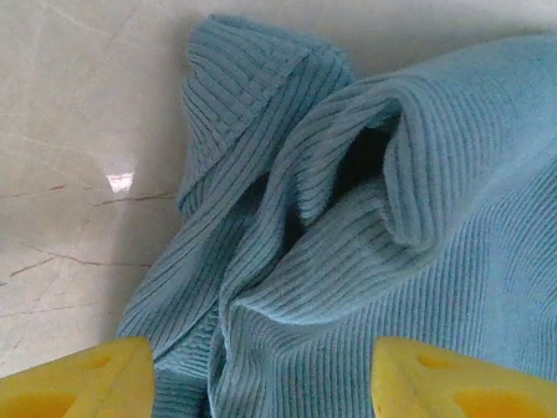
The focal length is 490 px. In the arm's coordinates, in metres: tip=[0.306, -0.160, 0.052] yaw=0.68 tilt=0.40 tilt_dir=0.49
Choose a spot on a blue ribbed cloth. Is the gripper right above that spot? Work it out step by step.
Blue ribbed cloth: at (463, 200)
Spot straight below the gripper: (243, 325)
Error right in the image ≈ 0.036 m
Error up in the image ≈ 0.030 m
Image right, in the arm's axes = (cos(yaw), sin(yaw)) = (cos(0.68), sin(0.68)) = (0.778, 0.629)
Image up, in the arm's axes = (-sin(yaw), cos(yaw)) = (-0.629, 0.778)
Move = error right × image right + error up × image up = 0.036 × (0.778, 0.629) + 0.030 × (-0.629, 0.778) = (0.009, 0.046) m
New position = tip + move = (0.306, -0.160) + (0.009, 0.046) = (0.315, -0.114) m
Length of the move = √(0.009² + 0.046²) = 0.047 m
Lined up (within 0.02 m)? 0.047 ≥ 0.02, so no
